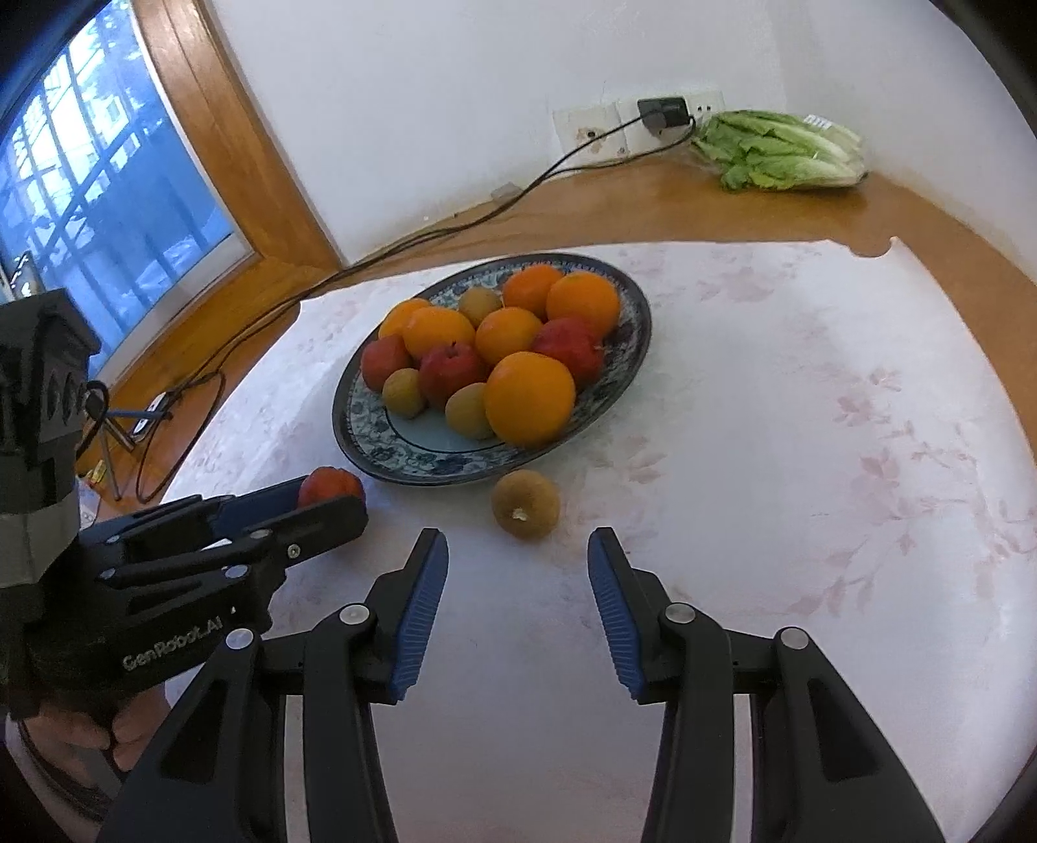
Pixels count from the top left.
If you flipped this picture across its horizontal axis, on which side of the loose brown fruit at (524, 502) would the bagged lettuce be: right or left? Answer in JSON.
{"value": "right"}
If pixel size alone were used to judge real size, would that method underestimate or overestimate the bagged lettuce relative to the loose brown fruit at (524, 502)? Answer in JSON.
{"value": "underestimate"}
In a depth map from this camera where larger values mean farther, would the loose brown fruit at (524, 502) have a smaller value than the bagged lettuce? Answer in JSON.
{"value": "yes"}
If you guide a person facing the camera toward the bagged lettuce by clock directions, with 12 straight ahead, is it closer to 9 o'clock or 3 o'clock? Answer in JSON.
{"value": "9 o'clock"}
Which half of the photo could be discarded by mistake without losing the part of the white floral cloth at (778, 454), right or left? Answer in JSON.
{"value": "left"}
